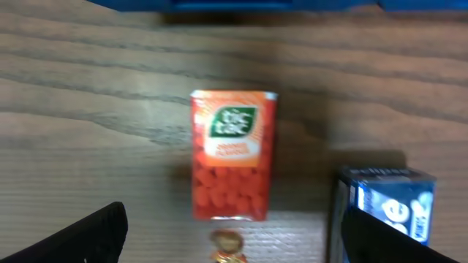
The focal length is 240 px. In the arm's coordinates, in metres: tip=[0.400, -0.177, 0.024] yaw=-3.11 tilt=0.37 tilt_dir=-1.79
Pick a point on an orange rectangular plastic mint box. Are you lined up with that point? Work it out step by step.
Orange rectangular plastic mint box: pixel (232, 154)
Spot straight below the gripper: (228, 200)
Gap right in the image: about 0.002 m
Gap up in the image: about 0.023 m
Image right, in the arm's axes = (cos(yaw), sin(yaw)) = (cos(-3.11), sin(-3.11)) = (-1.000, -0.032)
Image up, in the arm's axes = (-sin(yaw), cos(yaw)) = (0.032, -1.000)
Move = gap right * image right + gap up * image up = 0.002 * (-1.000, -0.032) + 0.023 * (0.032, -1.000) = (-0.001, -0.023) m
Target = tip + move = (0.400, -0.177) + (-0.001, -0.023) = (0.399, -0.200) m
Length of the move = sqrt((-0.001)^2 + (-0.023)^2) = 0.023 m
Lined up (within 0.02 m)? 0.023 >= 0.02, so no
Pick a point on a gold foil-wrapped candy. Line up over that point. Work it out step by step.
Gold foil-wrapped candy: pixel (228, 245)
Spot straight below the gripper: (228, 200)
Gap right in the image: about 0.000 m
Gap up in the image: about -0.032 m
Image right, in the arm's axes = (cos(yaw), sin(yaw)) = (cos(-3.11), sin(-3.11)) = (-1.000, -0.032)
Image up, in the arm's axes = (-sin(yaw), cos(yaw)) = (0.032, -1.000)
Move = gap right * image right + gap up * image up = 0.000 * (-1.000, -0.032) + (-0.032) * (0.032, -1.000) = (-0.001, 0.032) m
Target = tip + move = (0.400, -0.177) + (-0.001, 0.032) = (0.399, -0.145) m
Length of the move = sqrt((-0.001)^2 + 0.032^2) = 0.032 m
Already lined up (within 0.02 m)? 0.032 >= 0.02, so no
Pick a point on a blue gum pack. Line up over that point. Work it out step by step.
Blue gum pack: pixel (391, 204)
Spot straight below the gripper: (228, 200)
Gap right in the image: about 0.072 m
Gap up in the image: about 0.002 m
Image right, in the arm's axes = (cos(yaw), sin(yaw)) = (cos(-3.11), sin(-3.11)) = (-1.000, -0.032)
Image up, in the arm's axes = (-sin(yaw), cos(yaw)) = (0.032, -1.000)
Move = gap right * image right + gap up * image up = 0.072 * (-1.000, -0.032) + 0.002 * (0.032, -1.000) = (-0.072, -0.004) m
Target = tip + move = (0.400, -0.177) + (-0.072, -0.004) = (0.328, -0.181) m
Length of the move = sqrt((-0.072)^2 + (-0.004)^2) = 0.072 m
Already lined up (within 0.02 m)? 0.072 >= 0.02, so no
